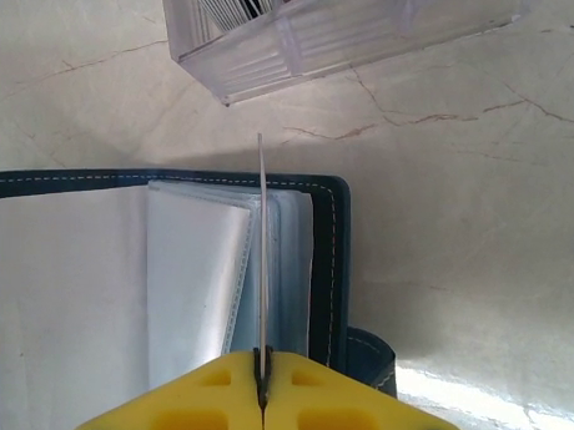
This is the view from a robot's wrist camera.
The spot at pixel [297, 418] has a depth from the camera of 7 centimetres.
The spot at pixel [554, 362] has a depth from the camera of 13 centimetres.
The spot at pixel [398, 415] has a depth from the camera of 7 centimetres.
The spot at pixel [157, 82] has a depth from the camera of 18 centimetres.
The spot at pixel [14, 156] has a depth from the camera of 22 centimetres.
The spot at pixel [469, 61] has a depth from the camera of 13 centimetres.
